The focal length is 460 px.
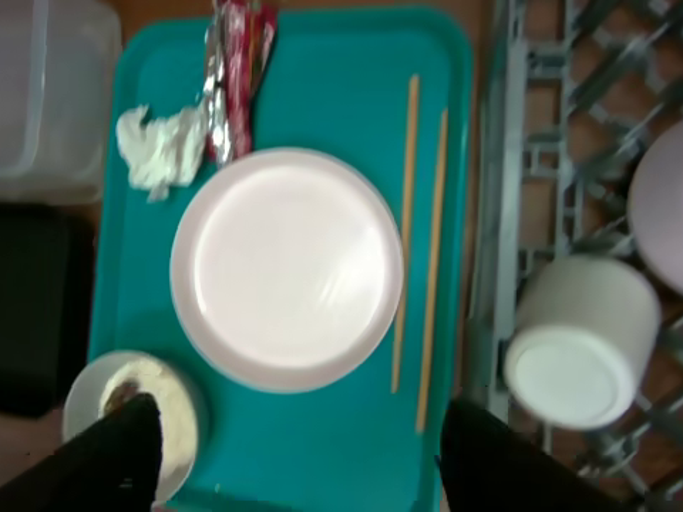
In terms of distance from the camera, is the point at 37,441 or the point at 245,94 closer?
the point at 245,94

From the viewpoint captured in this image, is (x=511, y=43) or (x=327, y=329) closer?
(x=511, y=43)

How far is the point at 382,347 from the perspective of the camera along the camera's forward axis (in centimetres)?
35.8

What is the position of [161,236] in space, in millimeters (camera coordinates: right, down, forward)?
(-159, -17, 395)

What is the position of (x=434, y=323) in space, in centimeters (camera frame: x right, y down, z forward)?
(6.8, 5.0, 35.0)

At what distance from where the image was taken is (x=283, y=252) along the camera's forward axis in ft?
1.222

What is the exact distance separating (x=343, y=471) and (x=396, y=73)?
0.313m

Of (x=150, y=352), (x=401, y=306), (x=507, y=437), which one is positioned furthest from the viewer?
(x=150, y=352)

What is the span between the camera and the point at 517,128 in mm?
254

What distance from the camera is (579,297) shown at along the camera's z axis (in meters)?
0.251

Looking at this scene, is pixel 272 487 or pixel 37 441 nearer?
pixel 272 487

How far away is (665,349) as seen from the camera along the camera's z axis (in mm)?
318

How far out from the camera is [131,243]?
0.400 metres

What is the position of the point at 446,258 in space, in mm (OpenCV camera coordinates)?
(76, 2, 347)

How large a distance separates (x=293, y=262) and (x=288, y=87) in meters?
0.146

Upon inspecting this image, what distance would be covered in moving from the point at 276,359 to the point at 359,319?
0.075m

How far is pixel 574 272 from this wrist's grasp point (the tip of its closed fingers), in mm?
232

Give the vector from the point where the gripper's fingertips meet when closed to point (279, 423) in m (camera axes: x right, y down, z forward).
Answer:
(-0.041, 0.100, 0.274)

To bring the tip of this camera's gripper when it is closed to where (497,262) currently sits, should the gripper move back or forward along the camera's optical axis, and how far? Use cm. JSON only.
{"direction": "forward", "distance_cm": 16.0}

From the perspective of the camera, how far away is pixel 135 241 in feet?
1.310

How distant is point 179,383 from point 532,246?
0.916ft

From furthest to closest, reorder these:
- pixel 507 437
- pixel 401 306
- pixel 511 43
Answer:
pixel 401 306
pixel 511 43
pixel 507 437

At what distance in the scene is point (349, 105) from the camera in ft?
1.215

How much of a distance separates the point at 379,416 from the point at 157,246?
235 mm

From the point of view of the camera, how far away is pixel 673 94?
0.317 meters

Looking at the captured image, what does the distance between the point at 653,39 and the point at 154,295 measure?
1.371 feet

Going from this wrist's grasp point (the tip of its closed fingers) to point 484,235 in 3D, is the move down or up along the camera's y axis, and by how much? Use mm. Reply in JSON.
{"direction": "up", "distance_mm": 48}
